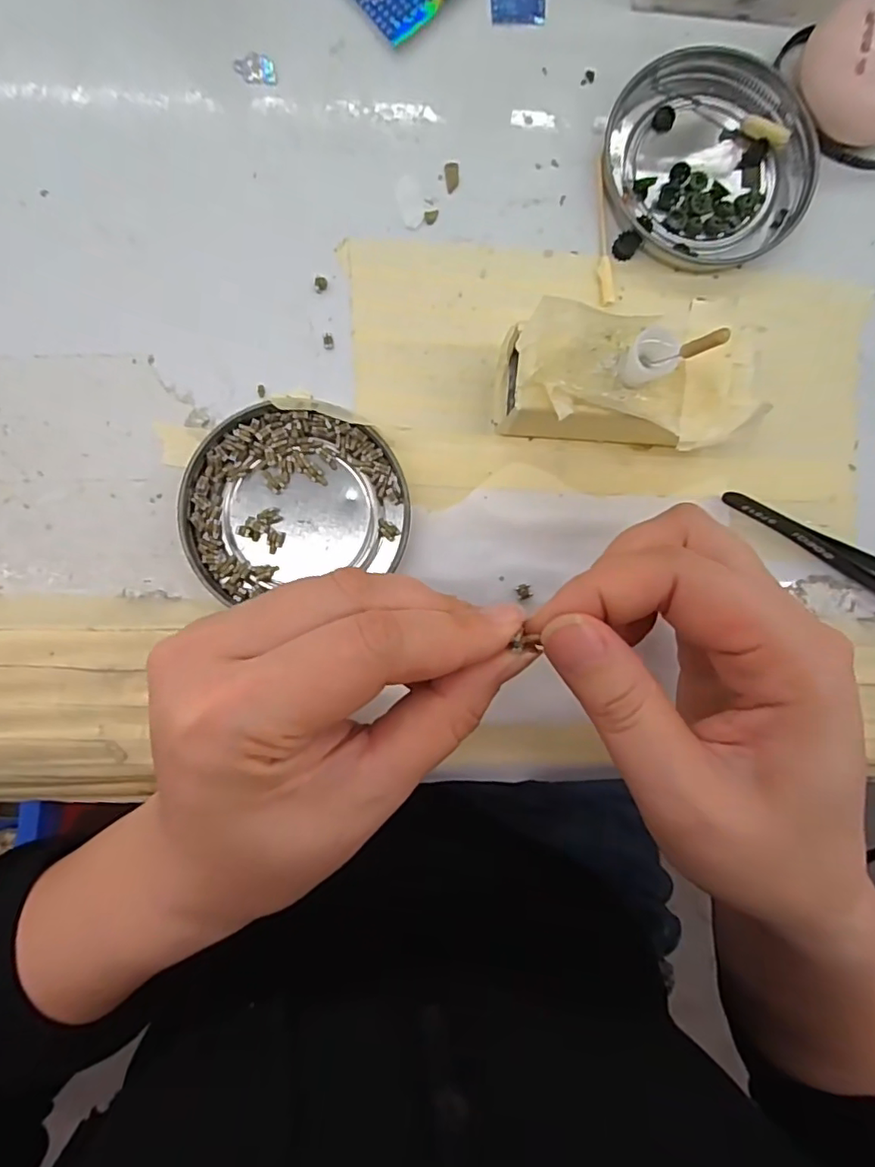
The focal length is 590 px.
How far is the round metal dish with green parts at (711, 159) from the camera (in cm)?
22.3
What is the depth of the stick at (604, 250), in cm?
22.3
